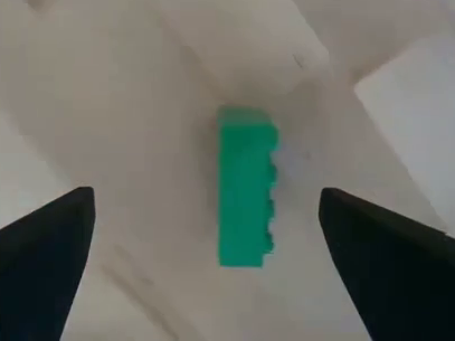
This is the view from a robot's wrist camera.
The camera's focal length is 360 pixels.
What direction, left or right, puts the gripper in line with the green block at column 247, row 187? Right.
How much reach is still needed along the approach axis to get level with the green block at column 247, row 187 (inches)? 1.3 inches.
